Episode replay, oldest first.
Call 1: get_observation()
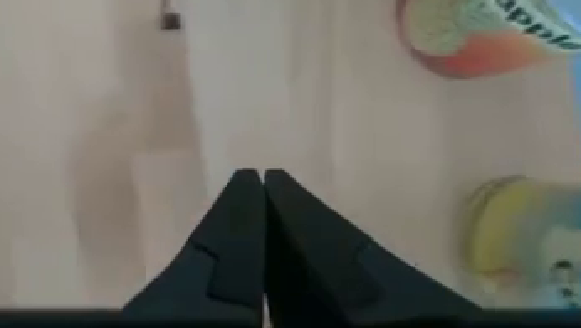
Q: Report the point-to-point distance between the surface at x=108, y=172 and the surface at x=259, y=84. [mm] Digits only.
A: 175
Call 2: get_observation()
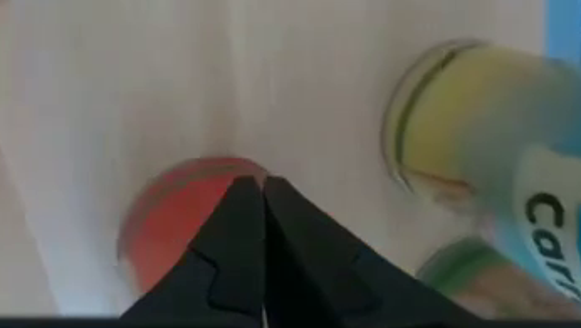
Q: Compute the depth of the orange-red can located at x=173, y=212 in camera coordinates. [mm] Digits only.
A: 185
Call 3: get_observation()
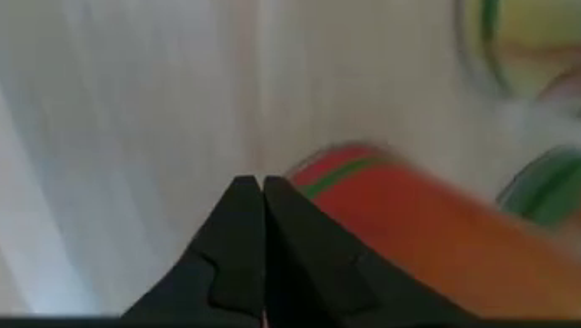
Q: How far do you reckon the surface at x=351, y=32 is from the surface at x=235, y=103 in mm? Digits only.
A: 36
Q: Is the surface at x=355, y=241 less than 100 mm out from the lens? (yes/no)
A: Yes
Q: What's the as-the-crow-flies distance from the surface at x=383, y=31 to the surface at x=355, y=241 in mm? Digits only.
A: 82
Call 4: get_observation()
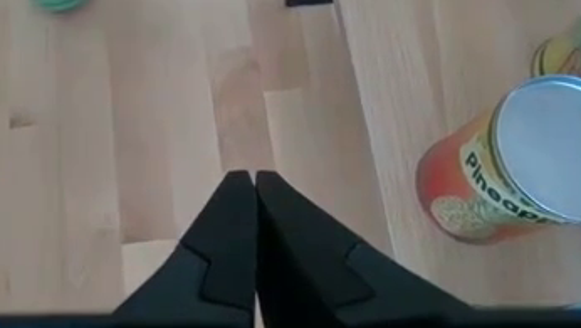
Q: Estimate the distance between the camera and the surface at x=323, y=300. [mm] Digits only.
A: 66
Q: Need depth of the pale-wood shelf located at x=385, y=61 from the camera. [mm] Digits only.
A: 373
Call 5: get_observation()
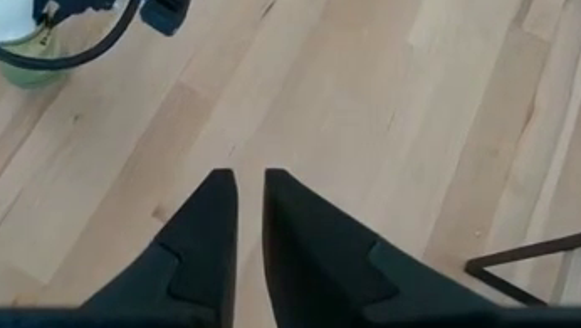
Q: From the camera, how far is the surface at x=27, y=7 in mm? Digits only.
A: 427
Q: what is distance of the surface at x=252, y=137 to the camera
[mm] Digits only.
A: 536
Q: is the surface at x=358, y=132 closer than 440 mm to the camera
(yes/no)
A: No
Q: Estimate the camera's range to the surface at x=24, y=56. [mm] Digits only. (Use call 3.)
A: 100
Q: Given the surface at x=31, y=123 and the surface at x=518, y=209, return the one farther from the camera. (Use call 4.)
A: surface at x=31, y=123
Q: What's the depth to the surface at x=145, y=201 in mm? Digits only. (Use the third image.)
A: 126
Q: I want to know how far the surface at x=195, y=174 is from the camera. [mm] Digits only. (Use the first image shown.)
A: 400
